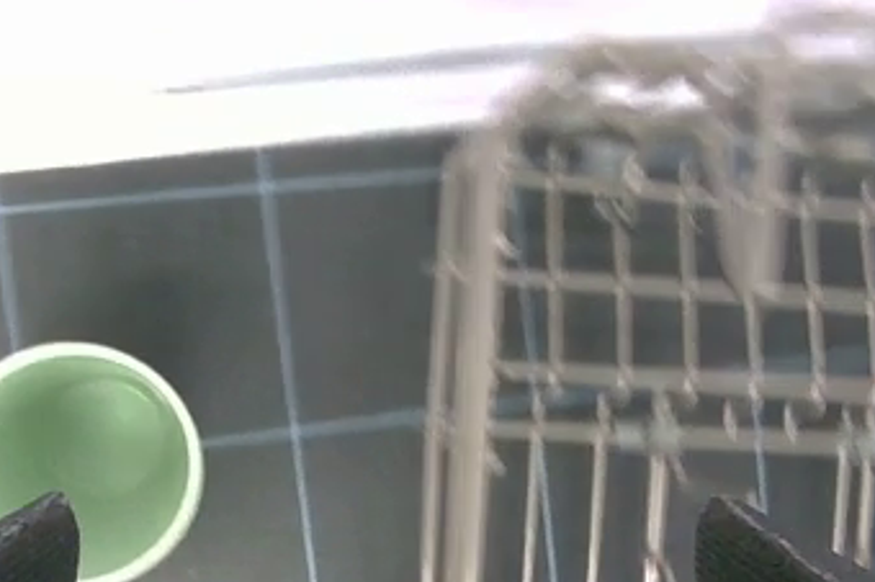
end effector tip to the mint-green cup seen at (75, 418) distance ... 30.0 cm
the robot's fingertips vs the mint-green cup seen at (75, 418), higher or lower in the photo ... lower
